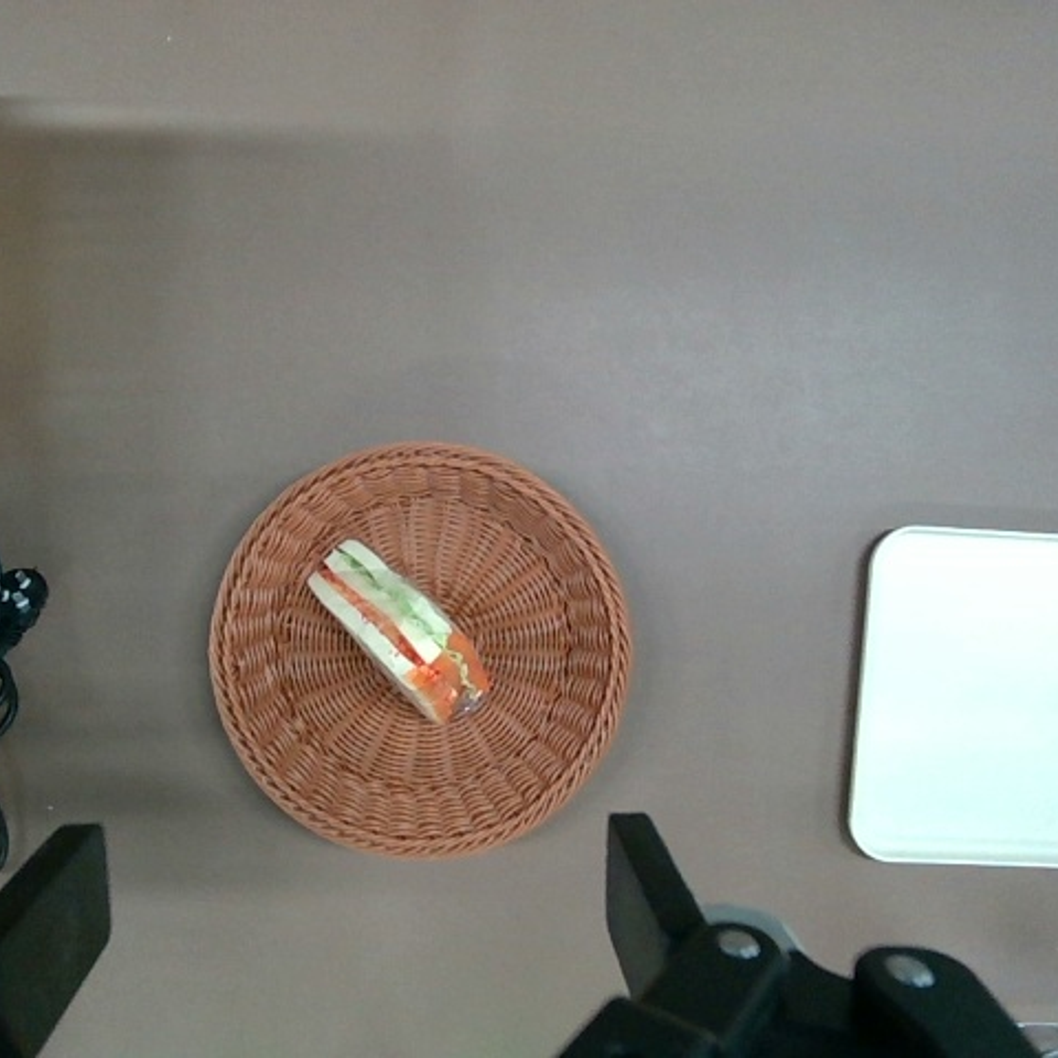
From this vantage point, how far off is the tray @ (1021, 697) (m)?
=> approx. 0.671 m
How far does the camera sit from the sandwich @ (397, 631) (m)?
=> approx. 0.536 m
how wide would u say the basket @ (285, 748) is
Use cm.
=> approx. 29.5 cm
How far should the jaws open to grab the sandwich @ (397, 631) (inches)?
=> approx. 2.0 in
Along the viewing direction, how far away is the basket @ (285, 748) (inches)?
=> approx. 24.3 in
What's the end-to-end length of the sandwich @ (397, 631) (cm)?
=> approx. 15.0 cm
